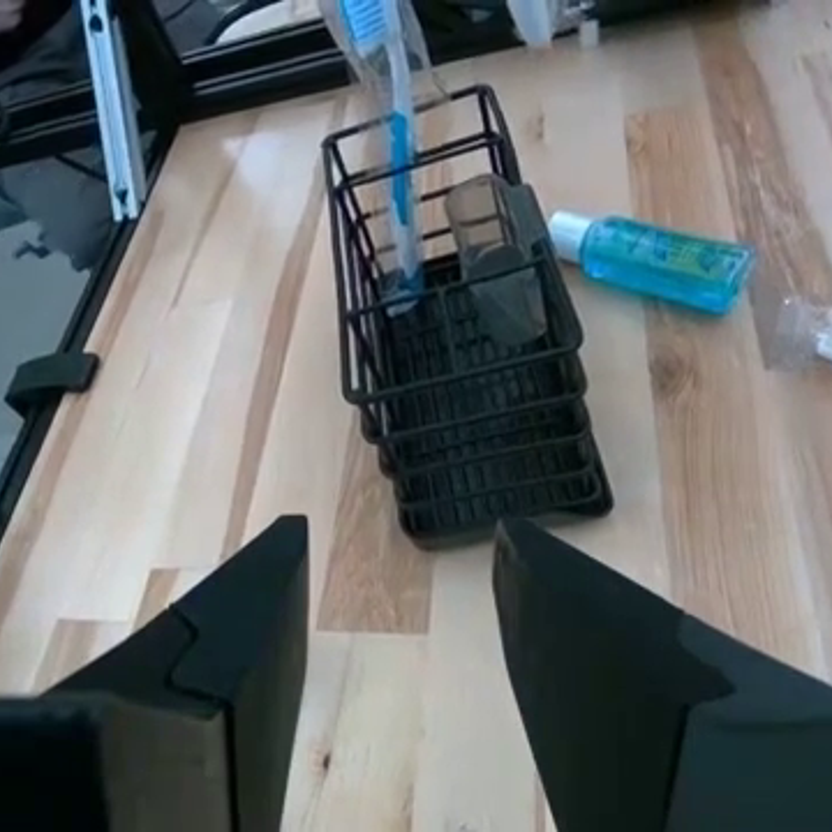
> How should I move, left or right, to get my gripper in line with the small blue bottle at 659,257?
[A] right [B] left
[A] right
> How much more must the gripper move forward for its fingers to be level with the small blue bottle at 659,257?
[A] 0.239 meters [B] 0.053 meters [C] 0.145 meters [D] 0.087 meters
[A] 0.239 meters
